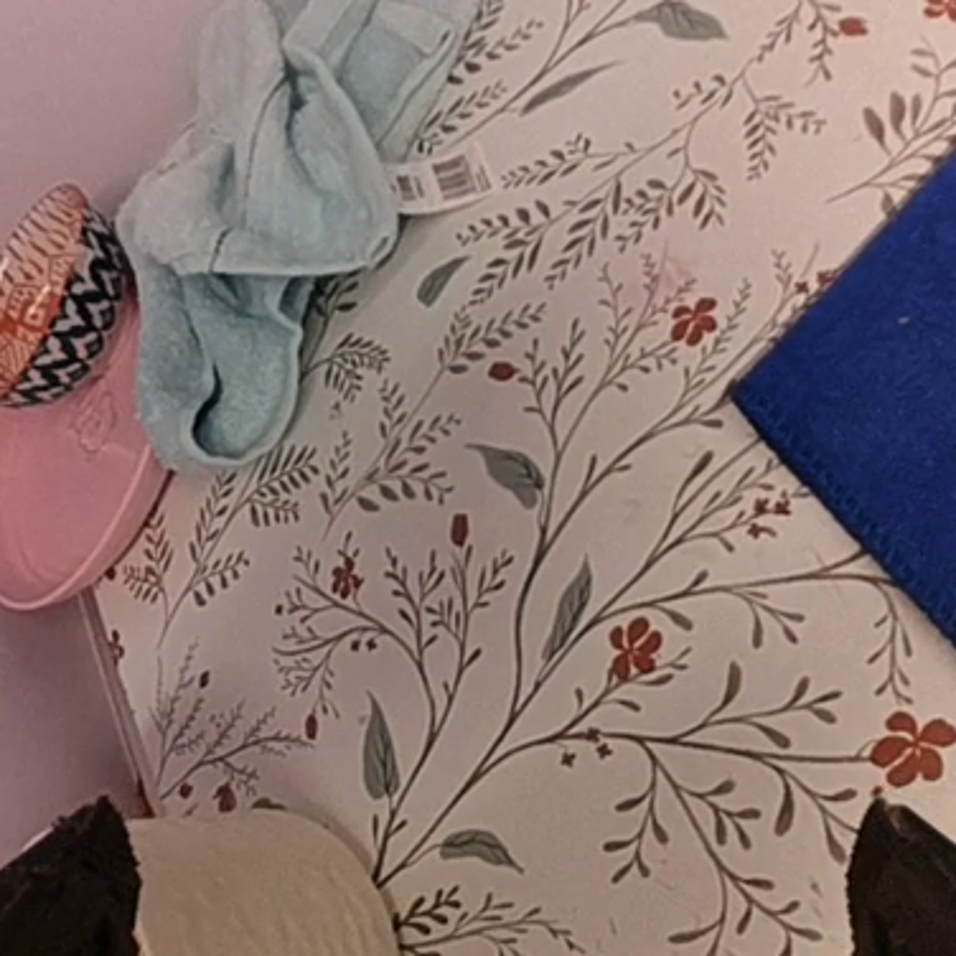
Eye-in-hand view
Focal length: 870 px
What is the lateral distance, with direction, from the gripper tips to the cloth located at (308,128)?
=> My estimate is 7.0 centimetres to the left.
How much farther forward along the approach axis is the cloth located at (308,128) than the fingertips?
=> 26.8 centimetres ahead.
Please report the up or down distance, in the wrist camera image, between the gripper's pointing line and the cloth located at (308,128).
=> Moving 5.6 centimetres up aligns it.
